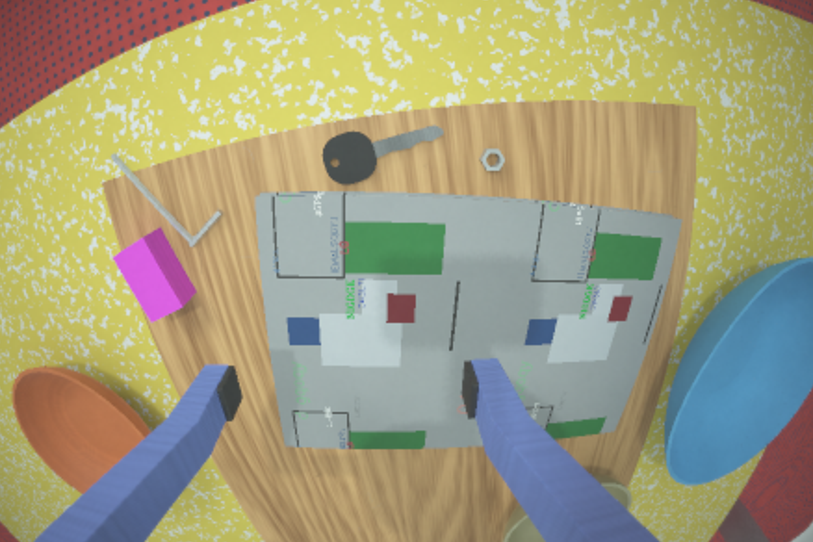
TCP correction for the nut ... 6 cm right, 7 cm up
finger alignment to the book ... 4 cm right, 0 cm up
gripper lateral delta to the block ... 10 cm left
